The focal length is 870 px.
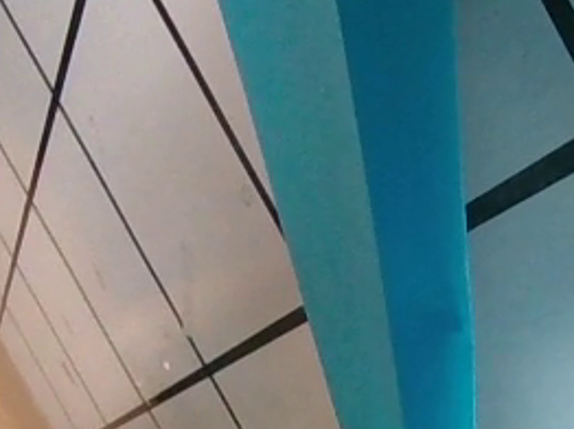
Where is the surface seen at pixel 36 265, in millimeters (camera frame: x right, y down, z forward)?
(-119, 26, 434)

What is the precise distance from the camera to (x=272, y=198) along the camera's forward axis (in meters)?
0.194

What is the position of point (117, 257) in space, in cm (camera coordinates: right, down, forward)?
(-5.8, 1.6, 31.3)

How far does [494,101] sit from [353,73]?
20 mm

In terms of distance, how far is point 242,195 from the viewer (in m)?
0.207

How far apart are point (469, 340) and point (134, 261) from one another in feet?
0.609

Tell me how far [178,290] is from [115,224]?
4.0cm

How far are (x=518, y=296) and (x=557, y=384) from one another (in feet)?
0.052

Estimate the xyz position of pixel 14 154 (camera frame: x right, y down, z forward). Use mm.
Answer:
(-110, -23, 375)

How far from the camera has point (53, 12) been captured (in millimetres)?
262

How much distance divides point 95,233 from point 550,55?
0.237 m

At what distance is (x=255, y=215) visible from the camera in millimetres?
205

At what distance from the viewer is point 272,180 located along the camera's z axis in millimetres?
177

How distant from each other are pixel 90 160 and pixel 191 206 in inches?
2.75

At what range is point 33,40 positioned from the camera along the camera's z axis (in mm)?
289

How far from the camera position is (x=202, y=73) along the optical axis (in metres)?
0.198

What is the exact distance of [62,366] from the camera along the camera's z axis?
1.613 feet

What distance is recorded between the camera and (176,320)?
0.288 m
